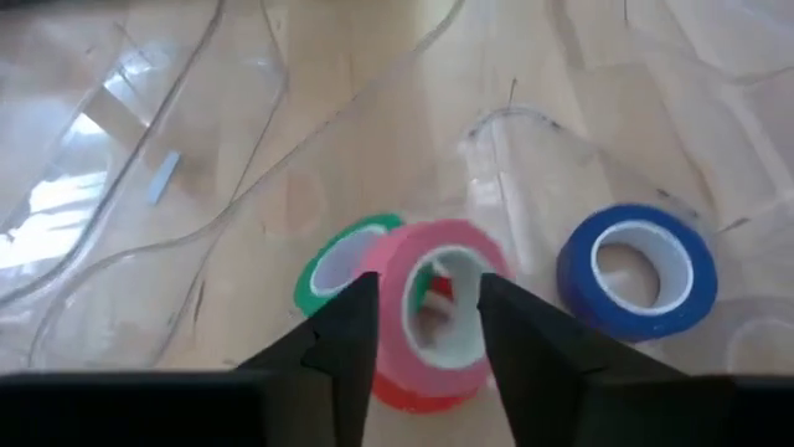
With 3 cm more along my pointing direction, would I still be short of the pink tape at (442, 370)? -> No
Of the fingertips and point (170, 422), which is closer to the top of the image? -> The fingertips
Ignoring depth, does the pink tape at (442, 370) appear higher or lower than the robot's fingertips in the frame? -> Lower
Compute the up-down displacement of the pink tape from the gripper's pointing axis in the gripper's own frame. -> Down by 3.6 cm
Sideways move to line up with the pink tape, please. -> Right by 0.5 cm
